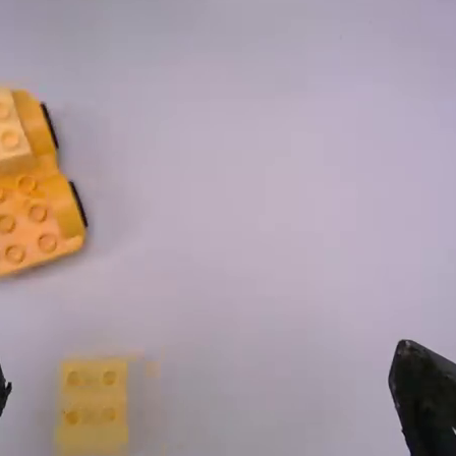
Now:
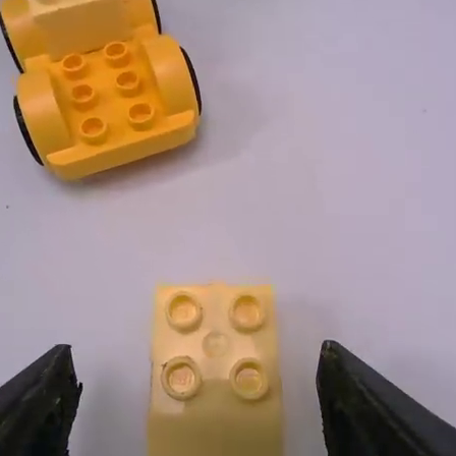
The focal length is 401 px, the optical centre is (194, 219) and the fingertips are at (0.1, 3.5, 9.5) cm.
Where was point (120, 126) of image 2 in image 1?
[32, 249]
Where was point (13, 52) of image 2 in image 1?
out of view
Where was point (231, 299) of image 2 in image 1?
[101, 373]
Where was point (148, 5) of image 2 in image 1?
[48, 138]
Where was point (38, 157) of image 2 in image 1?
out of view
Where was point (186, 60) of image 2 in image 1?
[76, 196]
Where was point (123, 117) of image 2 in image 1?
[34, 242]
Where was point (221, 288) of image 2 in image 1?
[97, 367]
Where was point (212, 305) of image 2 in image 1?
[91, 377]
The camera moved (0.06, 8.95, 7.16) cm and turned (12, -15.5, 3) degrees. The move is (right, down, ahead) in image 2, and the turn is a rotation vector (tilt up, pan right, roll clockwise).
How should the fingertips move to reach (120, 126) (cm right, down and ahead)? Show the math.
In image 1: (32, 249)
Lens distortion: small
Corrected for the turn = (32, 249) rotated by (-12, 15.5, -3) degrees = (149, 337)
Disparity in y = 337 - 126 = 211 px
Pixels from centre = 337 - 219 = 118 px
Depth = (focal length * move down - pixels from centre * move ahead) / disparity = (401 * 8.95 - 118 * 7.16) / 211 = (3588.95 - 844.88) / 211 = 2744.07 / 211 = 13.0 cm
Right of the camera = (x - centre x) * depth / focal length = (120 - 194) * 13.0 / 401 = -2.4 cm
Down from the camera = (y - centre y) * depth / focal length = (126 - 219) * 13.0 / 401 = -3.0 cm
Offset = (right, down, depth) - fingertips = (-2.4, -3.0, 13.0) - (0.1, 3.5, 9.5) = (-2.5, -6.5, 3.5) cm
Between the fingers? no
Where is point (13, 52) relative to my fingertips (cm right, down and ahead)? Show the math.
In image 1: out of view, so can't triangulate
Depth by eye: about 15.4 cm
Right of the camera = (x - centre x) * depth / focal length = (13 - 194) * 15.4 / 401 = -7.0 cm
Down from the camera = (y - centre y) * depth / focal length = (52 - 219) * 15.4 / 401 = -6.4 cm
Offset = (right, down, depth) - fingertips = (-7.0, -6.4, 15.4) - (0.1, 3.5, 9.5) = (-7.1, -9.9, 5.9) cm
Between the fingers? no
